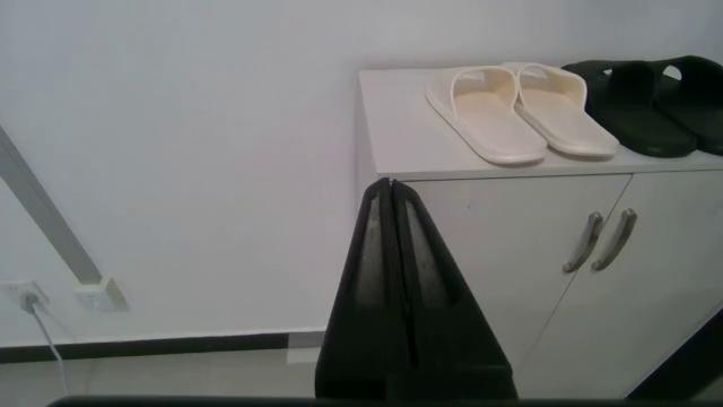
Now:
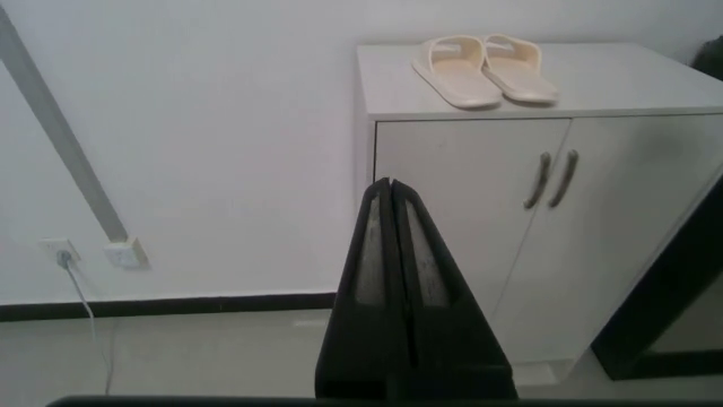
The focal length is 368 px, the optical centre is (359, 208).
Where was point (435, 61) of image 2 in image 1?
[457, 96]
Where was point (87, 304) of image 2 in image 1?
[54, 347]
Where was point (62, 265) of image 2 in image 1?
[27, 308]
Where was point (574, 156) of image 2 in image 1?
[631, 216]
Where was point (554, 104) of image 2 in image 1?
[611, 158]
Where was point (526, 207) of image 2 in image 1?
[567, 271]
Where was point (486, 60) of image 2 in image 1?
[520, 97]
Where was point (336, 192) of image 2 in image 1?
[335, 230]
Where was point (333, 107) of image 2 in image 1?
[332, 139]
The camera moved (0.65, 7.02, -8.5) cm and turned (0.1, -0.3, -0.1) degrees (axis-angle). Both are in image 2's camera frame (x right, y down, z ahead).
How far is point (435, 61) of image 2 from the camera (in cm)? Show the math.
Same point in image 1: (457, 96)
Lens distortion: small
Without the rotation = (457, 96) rotated by (-0.1, 0.3, 0.1) degrees = (459, 97)
Disparity in y = 97 − 61 = 36 px
Pixels from centre = 97 − 208 = -111 px
Depth = (focal length × move down − pixels from centre × move ahead) / disparity = (368 × 7.02 − (-111) × (-8.5)) / 36 = (2583.36 − 943.5) / 36 = 1639.86 / 36 = 45.6 cm
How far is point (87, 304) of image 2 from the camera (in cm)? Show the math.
Same point in image 1: (54, 347)
Lens distortion: small
Without the rotation = (54, 347) rotated by (-0.1, 0.3, 0.1) degrees = (57, 347)
Disparity in y = 347 − 304 = 43 px
Pixels from centre = 347 − 208 = 139 px
Depth = (focal length × move down − pixels from centre × move ahead) / disparity = (368 × 7.02 − 139 × (-8.5)) / 43 = (2583.36 − (-1181.5)) / 43 = 3764.86 / 43 = 87.6 cm
